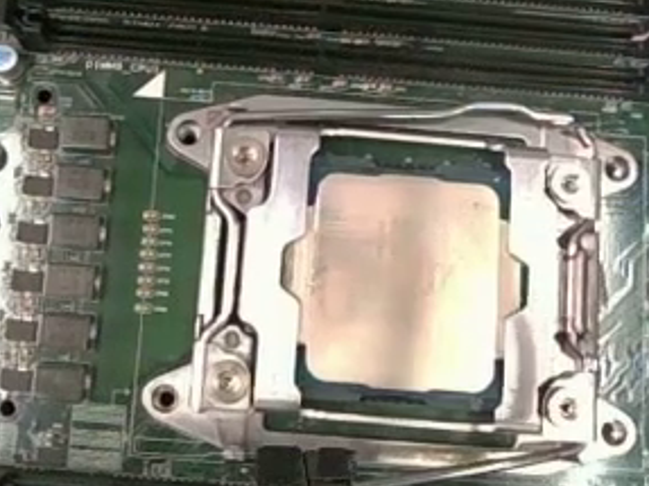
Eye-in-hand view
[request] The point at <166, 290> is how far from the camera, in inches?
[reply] approx. 7.5 inches
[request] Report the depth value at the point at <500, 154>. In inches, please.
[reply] approx. 7.7 inches
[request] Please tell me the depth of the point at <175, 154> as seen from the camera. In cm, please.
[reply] approx. 19.2 centimeters
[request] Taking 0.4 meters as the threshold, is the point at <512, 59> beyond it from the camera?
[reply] no
